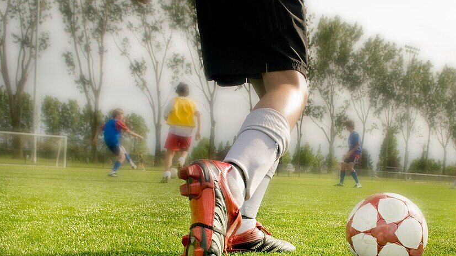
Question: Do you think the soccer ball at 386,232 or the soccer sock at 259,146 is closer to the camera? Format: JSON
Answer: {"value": "soccer sock"}

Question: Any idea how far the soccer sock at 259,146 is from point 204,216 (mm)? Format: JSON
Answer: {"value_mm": 225}

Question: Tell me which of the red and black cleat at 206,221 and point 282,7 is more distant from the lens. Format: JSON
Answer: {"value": "point 282,7"}

